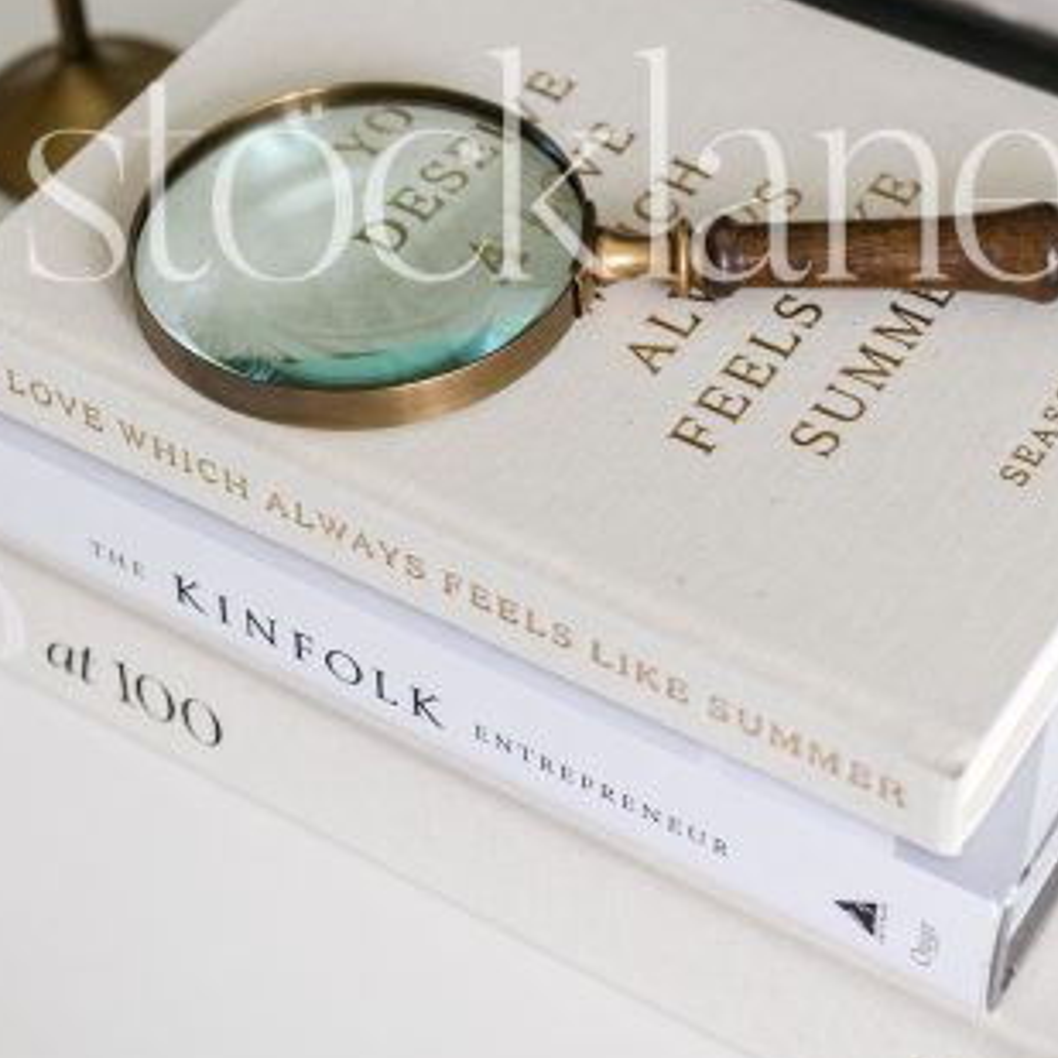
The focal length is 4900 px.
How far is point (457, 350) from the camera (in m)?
1.018
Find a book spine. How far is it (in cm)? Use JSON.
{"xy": [429, 566], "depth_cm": 100.1}
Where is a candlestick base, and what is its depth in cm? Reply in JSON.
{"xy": [56, 104], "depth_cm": 119.0}
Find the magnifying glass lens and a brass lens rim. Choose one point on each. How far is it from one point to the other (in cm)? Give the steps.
Magnifying glass lens: at (361, 241), depth: about 104.9 cm
Brass lens rim: at (392, 395), depth: about 100.6 cm
Offset in the image plane: about 3.2 cm
Depth offset = 104.9 - 100.6 = 4.3 cm
Distance = sqrt(offset in the image plane^2 + depth offset^2) = sqrt(3.2^2 + 4.3^2) = 5.4 cm
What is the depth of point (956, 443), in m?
1.007
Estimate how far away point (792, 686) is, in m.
0.965
